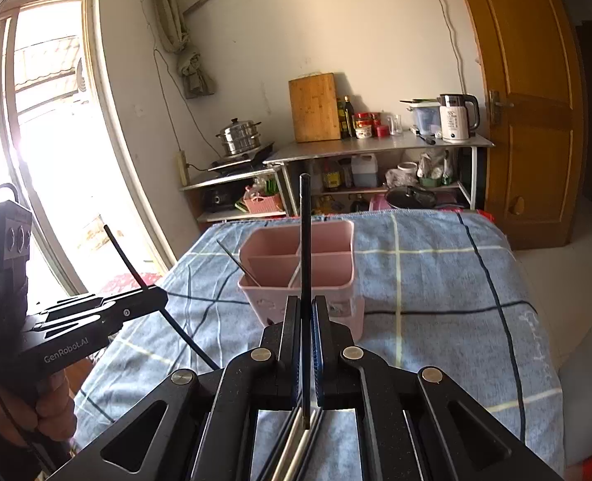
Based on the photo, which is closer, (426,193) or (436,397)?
(436,397)

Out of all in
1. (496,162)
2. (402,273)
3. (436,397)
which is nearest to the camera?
(436,397)

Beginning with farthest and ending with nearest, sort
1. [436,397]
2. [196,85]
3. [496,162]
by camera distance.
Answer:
[196,85] → [496,162] → [436,397]

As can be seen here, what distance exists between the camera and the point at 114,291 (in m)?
1.990

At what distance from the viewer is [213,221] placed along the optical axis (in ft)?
5.755

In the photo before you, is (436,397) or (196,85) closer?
(436,397)

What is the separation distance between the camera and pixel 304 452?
0.207 metres

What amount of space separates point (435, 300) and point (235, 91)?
5.990 ft

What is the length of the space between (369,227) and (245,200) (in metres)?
1.078

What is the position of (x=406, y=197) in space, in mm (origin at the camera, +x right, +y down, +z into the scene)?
(600, -235, 1284)

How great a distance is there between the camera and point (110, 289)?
203.6 centimetres

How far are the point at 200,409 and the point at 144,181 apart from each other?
1576mm

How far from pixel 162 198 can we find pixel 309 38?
1.394 meters

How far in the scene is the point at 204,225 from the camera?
1.748 meters

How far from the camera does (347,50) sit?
1.230 meters

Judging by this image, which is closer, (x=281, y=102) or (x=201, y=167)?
(x=281, y=102)

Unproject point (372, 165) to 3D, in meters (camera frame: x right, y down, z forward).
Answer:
(0.472, -0.461, 1.469)

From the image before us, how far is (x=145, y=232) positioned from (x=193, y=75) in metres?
1.172

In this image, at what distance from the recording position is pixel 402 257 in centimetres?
44.8

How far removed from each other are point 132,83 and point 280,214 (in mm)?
1282

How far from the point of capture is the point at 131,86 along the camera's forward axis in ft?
3.568

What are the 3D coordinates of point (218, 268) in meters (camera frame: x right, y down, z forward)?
(-0.180, 0.064, 0.568)

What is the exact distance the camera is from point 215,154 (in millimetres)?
1847
